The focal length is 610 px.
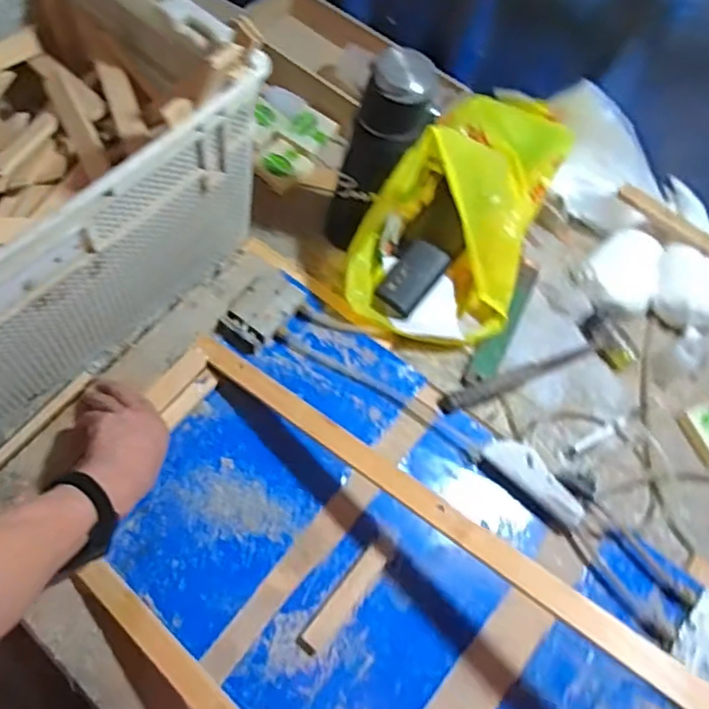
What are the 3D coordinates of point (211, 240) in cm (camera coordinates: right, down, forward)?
(-19.8, -15.4, 79.4)

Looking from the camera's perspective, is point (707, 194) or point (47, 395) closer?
point (47, 395)

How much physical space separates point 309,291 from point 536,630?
47.0 centimetres

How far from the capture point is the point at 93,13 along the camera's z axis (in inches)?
28.32

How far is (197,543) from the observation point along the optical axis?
67.2cm

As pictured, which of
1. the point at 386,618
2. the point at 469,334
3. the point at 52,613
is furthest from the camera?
the point at 469,334

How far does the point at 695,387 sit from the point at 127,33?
2.790ft

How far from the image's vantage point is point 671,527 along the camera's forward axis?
80.8 centimetres

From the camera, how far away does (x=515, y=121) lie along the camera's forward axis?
35.12 inches

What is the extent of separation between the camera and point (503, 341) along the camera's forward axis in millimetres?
867

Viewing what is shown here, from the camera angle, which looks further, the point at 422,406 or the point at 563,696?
the point at 422,406

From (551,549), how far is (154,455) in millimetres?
446

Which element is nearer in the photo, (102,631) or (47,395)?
(102,631)

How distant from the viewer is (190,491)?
0.695m

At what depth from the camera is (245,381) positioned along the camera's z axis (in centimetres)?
73.5

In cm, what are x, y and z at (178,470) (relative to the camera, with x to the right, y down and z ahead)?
(-21.4, 13.7, 70.3)

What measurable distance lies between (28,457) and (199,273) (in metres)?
0.331

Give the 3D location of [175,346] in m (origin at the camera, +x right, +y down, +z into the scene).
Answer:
(-0.232, -0.011, 0.746)

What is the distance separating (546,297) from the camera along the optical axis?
912mm

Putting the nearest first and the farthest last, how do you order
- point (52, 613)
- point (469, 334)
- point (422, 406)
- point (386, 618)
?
1. point (52, 613)
2. point (386, 618)
3. point (422, 406)
4. point (469, 334)

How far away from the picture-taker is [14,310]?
0.544 metres

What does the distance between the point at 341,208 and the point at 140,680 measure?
60.9 centimetres

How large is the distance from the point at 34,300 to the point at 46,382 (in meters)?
0.185
